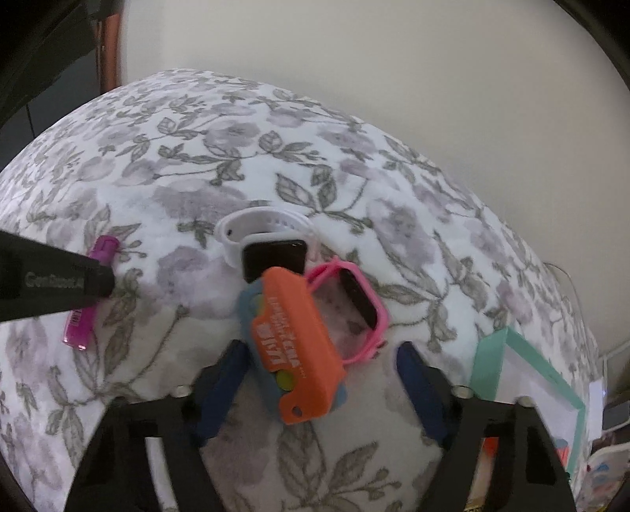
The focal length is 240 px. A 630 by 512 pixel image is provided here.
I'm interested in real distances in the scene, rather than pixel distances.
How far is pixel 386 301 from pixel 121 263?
0.185 meters

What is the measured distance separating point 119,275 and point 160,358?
0.065 m

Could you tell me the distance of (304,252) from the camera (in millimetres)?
134

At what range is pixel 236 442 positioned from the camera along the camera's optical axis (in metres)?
0.096

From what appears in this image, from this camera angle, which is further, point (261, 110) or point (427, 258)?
point (261, 110)

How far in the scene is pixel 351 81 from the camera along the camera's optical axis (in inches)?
11.95

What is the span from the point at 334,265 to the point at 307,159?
13.7 centimetres

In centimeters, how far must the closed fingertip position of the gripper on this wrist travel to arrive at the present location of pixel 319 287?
3.8

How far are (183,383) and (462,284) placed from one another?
220mm

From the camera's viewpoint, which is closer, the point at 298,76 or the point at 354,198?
the point at 354,198

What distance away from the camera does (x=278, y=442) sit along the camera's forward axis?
101mm

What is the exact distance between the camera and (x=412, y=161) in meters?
0.283

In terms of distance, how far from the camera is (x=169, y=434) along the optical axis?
4.9cm

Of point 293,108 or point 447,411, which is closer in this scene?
point 447,411

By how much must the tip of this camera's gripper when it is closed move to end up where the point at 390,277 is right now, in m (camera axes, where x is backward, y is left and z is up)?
(-0.042, -0.051, 0.037)

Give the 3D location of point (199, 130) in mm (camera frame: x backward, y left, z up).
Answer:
(-218, 140, 171)

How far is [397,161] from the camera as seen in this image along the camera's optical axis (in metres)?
0.269

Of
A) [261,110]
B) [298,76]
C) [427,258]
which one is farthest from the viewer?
[298,76]

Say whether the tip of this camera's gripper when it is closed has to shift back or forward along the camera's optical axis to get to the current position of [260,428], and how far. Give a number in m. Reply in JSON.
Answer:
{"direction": "back", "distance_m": 0.026}

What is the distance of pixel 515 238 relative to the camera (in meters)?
0.271

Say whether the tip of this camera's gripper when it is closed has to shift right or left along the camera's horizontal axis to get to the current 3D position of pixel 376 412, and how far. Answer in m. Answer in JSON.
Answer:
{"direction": "right", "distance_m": 0.032}

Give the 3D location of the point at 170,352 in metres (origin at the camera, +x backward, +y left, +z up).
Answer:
(-0.109, 0.081, -0.041)

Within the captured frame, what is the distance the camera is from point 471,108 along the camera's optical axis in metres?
0.236

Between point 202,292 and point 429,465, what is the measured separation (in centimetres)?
17.9

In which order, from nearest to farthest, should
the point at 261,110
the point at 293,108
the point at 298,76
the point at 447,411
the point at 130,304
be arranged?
the point at 447,411, the point at 130,304, the point at 261,110, the point at 293,108, the point at 298,76

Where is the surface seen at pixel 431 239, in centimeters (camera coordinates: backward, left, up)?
(-20.5, -10.3, 3.5)

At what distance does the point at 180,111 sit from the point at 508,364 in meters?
0.483
